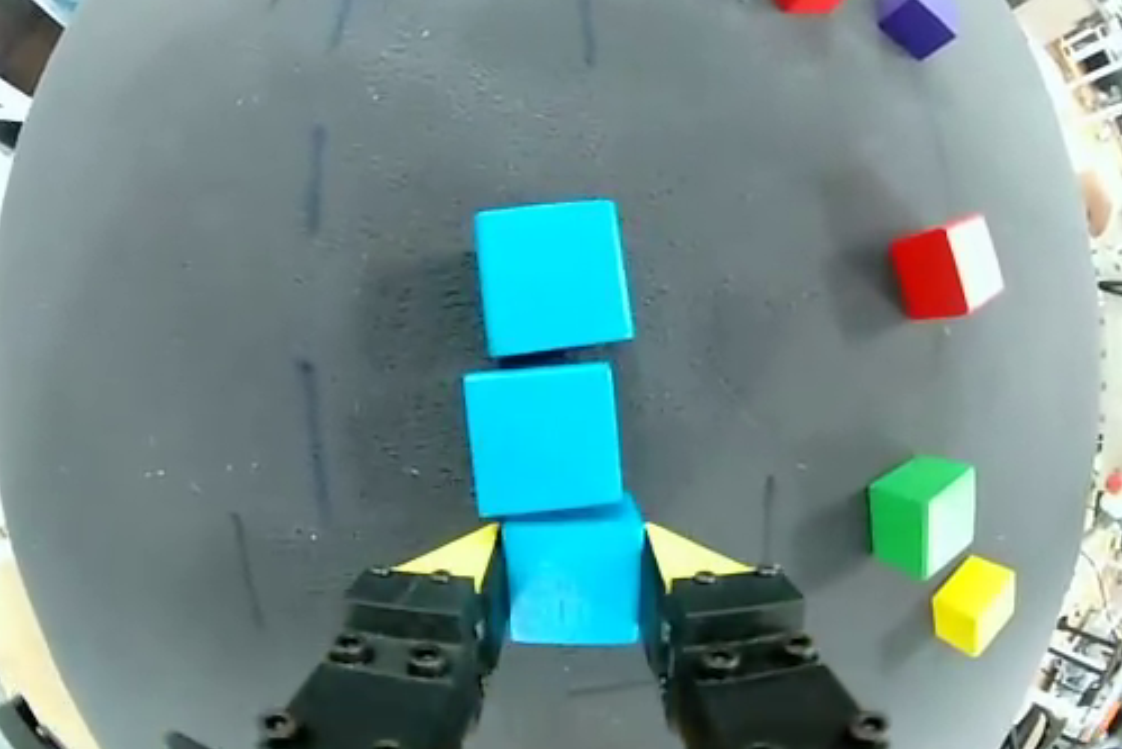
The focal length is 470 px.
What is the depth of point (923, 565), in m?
0.11
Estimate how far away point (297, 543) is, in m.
0.11
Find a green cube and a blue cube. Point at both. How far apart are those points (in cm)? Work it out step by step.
Green cube: pixel (923, 500), depth ≈ 11.0 cm
Blue cube: pixel (554, 268), depth ≈ 9.4 cm
Offset in the image plane ≈ 12.7 cm
Depth offset = 11.0 - 9.4 = 1.6 cm
Straight-line distance = √(offset in the image plane² + depth offset²) = √(12.7² + 1.6²) = 12.8 cm
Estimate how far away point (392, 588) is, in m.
0.07
